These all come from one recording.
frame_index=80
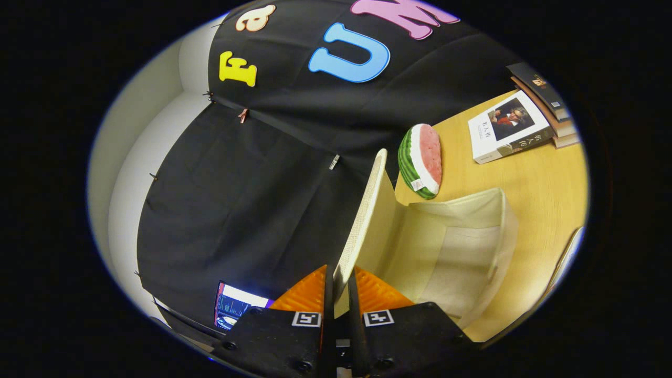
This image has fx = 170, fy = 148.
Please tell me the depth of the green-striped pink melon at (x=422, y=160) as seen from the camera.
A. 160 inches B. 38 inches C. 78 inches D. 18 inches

D

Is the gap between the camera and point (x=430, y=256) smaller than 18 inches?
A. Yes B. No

A

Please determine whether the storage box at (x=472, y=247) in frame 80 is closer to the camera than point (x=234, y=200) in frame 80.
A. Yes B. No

A

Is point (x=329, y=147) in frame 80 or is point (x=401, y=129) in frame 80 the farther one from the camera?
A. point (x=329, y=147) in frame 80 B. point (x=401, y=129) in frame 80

A

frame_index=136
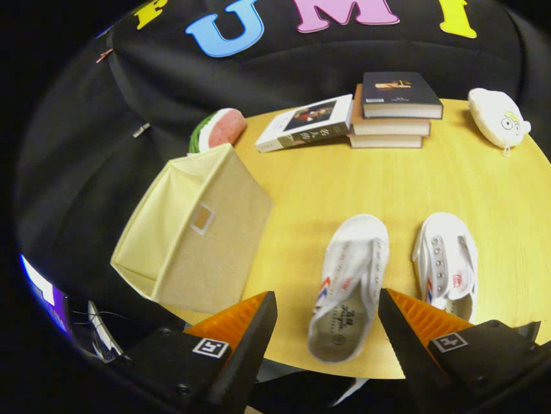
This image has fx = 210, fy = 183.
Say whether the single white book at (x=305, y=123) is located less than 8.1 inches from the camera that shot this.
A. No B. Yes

A

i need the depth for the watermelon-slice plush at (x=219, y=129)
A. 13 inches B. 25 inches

B

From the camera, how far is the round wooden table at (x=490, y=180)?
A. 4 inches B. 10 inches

B

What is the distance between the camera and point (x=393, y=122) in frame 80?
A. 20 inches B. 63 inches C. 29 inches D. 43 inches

C

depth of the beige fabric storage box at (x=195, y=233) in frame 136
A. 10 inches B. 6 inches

A

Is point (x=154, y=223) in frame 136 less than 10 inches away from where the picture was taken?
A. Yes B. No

B

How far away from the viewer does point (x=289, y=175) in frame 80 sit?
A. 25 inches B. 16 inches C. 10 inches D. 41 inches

D

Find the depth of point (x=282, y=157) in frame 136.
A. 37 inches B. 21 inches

B

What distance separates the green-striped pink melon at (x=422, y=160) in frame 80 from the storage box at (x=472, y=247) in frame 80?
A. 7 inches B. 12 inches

B

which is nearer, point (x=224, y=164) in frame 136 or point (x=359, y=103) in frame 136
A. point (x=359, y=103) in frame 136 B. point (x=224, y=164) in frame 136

B

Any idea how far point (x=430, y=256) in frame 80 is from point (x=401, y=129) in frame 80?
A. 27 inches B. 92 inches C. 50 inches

A

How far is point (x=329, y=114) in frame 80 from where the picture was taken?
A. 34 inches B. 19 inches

A

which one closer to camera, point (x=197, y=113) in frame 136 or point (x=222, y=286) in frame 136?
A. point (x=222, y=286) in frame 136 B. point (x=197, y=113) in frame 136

A

